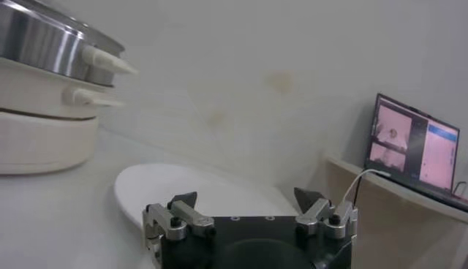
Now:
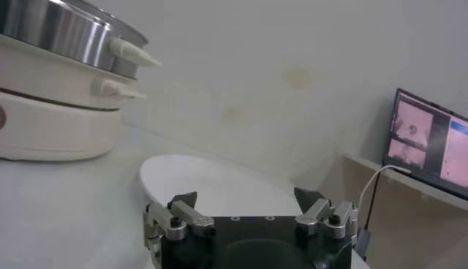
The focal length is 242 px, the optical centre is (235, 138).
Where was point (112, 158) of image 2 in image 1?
[89, 168]
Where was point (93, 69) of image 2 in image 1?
[64, 78]
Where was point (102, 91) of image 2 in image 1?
[74, 101]
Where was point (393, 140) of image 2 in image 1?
[374, 144]
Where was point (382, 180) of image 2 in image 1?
[363, 185]
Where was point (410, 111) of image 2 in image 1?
[390, 115]
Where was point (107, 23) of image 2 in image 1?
[79, 32]
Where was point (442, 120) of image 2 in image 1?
[419, 123]
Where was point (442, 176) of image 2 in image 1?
[420, 178]
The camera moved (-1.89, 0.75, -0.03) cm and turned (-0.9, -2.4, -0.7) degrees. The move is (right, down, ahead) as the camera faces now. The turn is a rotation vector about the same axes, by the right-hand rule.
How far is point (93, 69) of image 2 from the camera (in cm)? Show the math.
Match in image 1: (64, 78)
Lens distortion: small
Corrected for the turn = (64, 78) rotated by (0.9, 2.4, 0.7) degrees = (79, 74)
Shift in x = 79 − 93 = -14 px
Pixels from centre = 79 − 235 = -156 px
Depth = (focal length × move right − pixels from centre × move ahead) / shift = (242 × (-1.89) − (-156) × (-0.03)) / (-14) = (-457.38 − 4.68) / (-14) = -462.06 / (-14) = 33.0 cm
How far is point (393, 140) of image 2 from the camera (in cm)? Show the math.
Match in image 1: (374, 144)
Lens distortion: small
Corrected for the turn = (374, 144) rotated by (0.9, 2.4, 0.7) degrees = (388, 142)
Shift in x = 388 − 393 = -5 px, too small to triangulate
Depth by eye ≈ 75.5 cm
